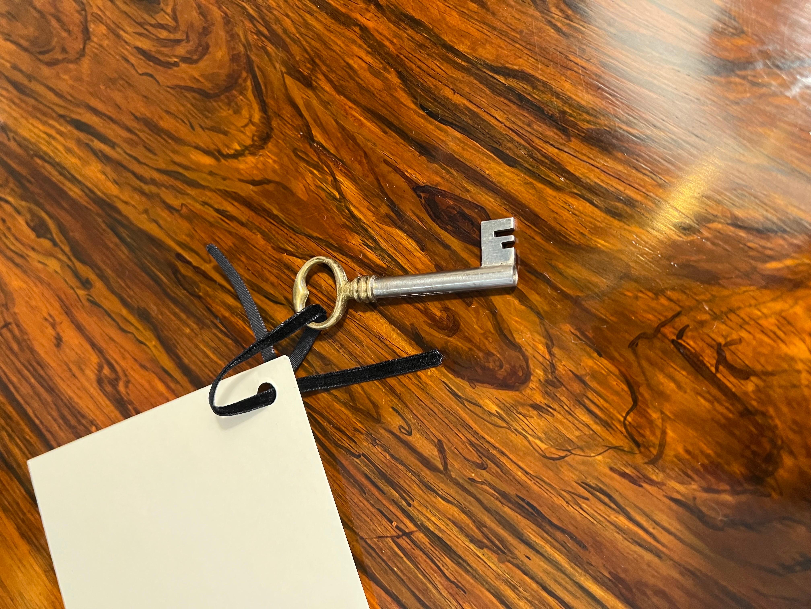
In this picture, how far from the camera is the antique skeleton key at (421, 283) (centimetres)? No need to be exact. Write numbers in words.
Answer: sixteen centimetres
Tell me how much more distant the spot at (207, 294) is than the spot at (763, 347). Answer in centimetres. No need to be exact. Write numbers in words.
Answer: three centimetres
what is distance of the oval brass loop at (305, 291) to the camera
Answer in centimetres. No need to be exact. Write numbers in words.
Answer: seventeen centimetres
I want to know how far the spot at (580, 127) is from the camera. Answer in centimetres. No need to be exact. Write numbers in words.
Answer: sixteen centimetres
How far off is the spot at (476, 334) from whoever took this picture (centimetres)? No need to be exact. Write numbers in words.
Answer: sixteen centimetres
